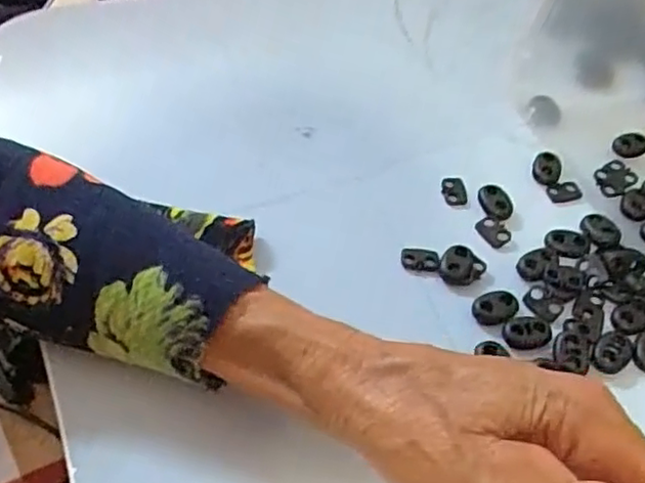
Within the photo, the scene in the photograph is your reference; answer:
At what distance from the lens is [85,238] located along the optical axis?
0.263 meters

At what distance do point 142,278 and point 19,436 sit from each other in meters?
0.551

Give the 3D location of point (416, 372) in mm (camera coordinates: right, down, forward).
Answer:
(30, 42, 214)

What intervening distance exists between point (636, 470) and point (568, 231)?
164 mm

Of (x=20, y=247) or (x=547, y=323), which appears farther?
(x=547, y=323)

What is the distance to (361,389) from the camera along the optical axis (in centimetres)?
21.5

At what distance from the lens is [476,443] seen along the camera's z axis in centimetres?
19.5

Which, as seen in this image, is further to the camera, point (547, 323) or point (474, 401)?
point (547, 323)

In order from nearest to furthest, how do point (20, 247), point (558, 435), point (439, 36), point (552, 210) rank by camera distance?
point (558, 435)
point (20, 247)
point (552, 210)
point (439, 36)

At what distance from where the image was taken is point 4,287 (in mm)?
268

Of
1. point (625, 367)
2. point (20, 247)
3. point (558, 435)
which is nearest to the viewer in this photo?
point (558, 435)

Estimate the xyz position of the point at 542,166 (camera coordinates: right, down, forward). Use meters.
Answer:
(0.119, -0.041, 0.366)

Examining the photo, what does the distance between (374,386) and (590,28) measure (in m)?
0.317

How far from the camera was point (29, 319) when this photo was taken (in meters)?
0.276

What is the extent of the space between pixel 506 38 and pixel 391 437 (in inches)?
12.89

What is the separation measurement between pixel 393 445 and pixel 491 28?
1.128 ft

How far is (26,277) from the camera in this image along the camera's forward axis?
26.4 cm

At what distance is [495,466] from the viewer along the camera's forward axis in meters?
0.190

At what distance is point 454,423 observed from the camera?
0.199 m

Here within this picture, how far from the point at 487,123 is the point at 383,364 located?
0.226 m

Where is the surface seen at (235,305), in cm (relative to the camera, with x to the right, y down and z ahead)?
(-3.1, 2.3, 24.3)

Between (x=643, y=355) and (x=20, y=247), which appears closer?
(x=20, y=247)

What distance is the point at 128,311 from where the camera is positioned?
25.7cm
